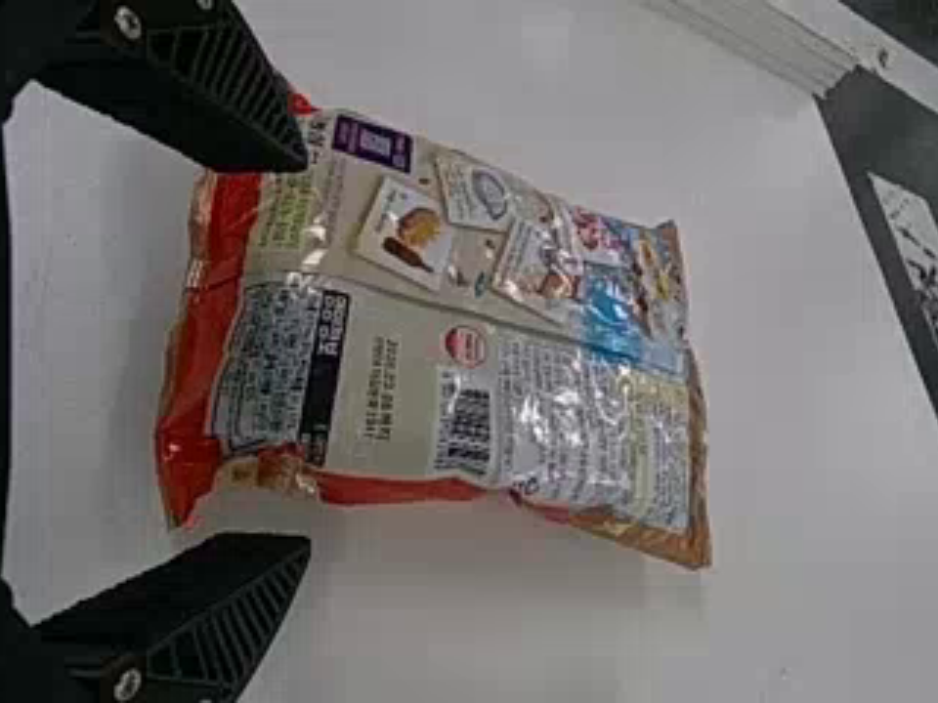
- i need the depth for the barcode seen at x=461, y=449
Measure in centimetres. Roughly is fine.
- 20cm
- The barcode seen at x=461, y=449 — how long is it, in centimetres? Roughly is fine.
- 3cm
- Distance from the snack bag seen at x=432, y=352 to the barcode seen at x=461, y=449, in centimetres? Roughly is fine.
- 3cm
